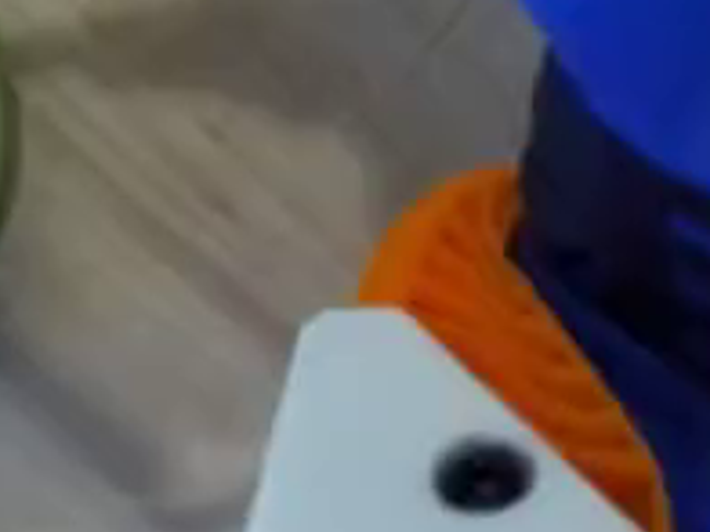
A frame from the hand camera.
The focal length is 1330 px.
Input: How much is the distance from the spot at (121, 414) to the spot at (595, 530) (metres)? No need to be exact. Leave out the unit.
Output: 0.14
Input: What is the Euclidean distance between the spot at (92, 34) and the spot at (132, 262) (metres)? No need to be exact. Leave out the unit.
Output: 0.04
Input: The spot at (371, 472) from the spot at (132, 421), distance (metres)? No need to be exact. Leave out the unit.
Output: 0.12
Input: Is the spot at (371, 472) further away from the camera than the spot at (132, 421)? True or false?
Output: False.
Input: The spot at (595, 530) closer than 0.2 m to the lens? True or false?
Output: True.
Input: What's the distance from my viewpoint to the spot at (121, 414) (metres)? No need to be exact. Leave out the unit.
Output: 0.26
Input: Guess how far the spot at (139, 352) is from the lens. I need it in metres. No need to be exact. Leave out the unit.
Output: 0.26
